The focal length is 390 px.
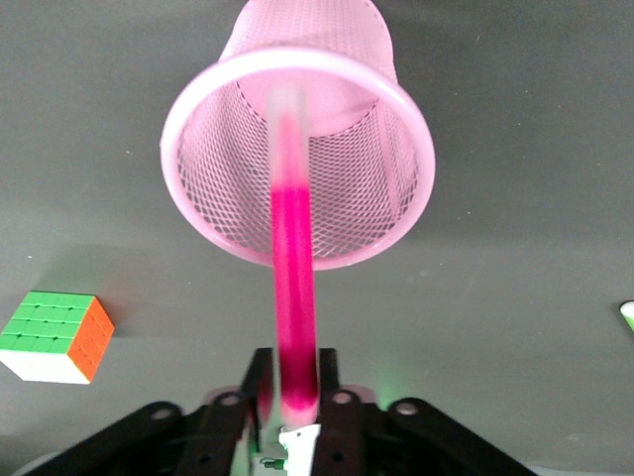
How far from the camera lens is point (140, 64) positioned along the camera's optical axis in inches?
7.65

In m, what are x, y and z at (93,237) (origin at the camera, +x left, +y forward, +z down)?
(0.173, 0.291, -0.004)

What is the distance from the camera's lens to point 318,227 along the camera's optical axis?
0.170 metres

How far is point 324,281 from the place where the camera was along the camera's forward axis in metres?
0.324

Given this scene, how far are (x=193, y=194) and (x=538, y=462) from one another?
0.839 m

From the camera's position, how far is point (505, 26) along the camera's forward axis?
6.96 inches

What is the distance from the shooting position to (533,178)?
0.240 meters

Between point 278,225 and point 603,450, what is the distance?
78.8 cm

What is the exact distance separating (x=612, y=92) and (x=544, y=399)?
0.429 m

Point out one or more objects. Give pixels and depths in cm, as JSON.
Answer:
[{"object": "colour cube", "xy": [57, 334], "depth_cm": 32.3}, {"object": "pink marker", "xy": [294, 278], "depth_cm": 13.0}, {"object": "pale pink cup", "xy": [209, 188], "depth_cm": 15.0}]

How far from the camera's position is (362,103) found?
201 mm

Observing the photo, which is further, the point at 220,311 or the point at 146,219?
the point at 220,311

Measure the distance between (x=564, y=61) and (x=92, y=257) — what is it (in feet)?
1.129

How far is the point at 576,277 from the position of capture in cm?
31.1

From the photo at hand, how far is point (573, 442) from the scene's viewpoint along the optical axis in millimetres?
616

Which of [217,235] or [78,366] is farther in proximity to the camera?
[78,366]

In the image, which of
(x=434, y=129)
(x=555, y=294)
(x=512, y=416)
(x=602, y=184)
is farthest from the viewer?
(x=512, y=416)

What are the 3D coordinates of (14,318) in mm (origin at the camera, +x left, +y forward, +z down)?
(264, 329, 66)
